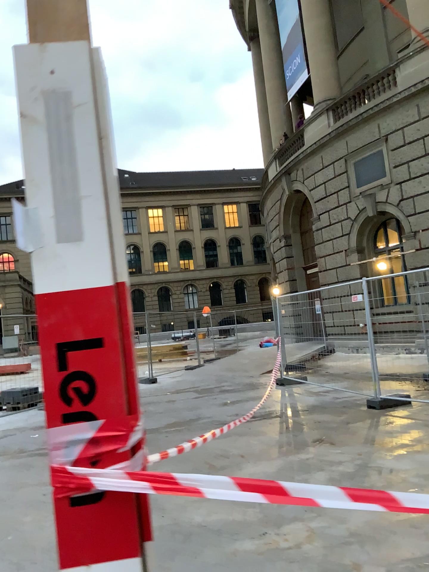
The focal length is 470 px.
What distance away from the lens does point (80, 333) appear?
899mm

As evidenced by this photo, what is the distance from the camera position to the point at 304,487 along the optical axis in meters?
4.05

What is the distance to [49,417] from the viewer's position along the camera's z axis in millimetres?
904

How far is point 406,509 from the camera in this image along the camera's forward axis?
3.44 metres

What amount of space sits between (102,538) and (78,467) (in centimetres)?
14

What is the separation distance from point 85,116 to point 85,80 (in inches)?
2.9

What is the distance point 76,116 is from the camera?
92cm

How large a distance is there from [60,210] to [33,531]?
341cm

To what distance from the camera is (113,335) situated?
90 cm

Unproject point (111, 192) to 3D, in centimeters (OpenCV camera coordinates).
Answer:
(-20, -17, 93)

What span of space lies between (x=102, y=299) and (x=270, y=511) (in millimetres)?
3250

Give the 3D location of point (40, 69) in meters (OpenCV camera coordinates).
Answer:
(-0.34, -0.41, 0.93)

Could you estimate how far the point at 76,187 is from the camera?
89 cm

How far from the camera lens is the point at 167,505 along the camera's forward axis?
3.92m

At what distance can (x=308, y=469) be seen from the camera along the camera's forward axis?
14.7 ft

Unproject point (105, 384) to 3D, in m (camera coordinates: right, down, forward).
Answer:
(-0.20, 0.19, 0.88)

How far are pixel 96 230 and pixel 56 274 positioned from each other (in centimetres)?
12
